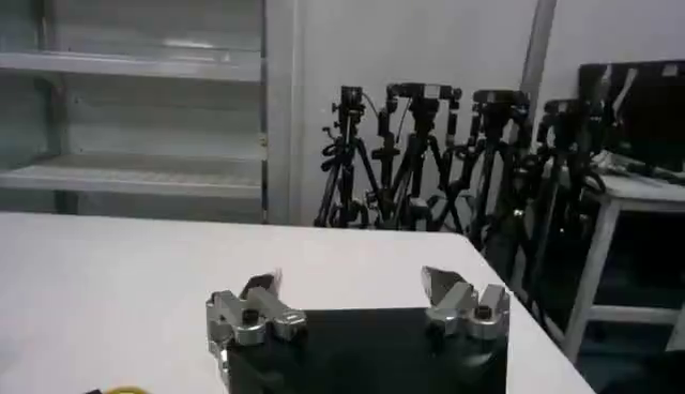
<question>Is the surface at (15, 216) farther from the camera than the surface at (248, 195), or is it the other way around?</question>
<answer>the surface at (248, 195)</answer>
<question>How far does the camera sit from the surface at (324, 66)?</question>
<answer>61.1 inches</answer>
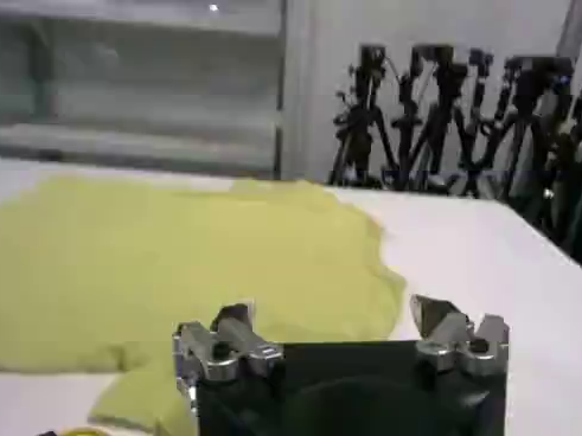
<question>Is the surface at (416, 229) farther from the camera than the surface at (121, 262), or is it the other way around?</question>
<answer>the surface at (416, 229)</answer>
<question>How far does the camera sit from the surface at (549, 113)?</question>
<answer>46.4 inches</answer>
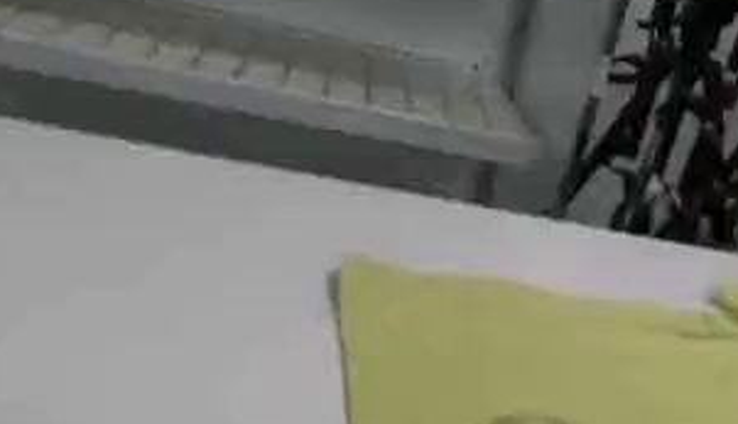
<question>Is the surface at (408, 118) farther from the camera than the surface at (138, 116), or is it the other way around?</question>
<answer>the surface at (138, 116)</answer>
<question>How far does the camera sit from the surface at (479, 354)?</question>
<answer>17.4 inches</answer>
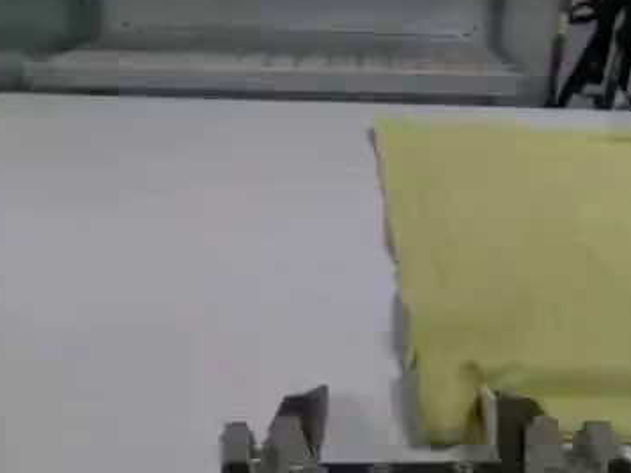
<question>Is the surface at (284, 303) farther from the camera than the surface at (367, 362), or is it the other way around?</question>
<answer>the surface at (284, 303)</answer>
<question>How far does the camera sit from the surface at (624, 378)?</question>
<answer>8.3 inches</answer>
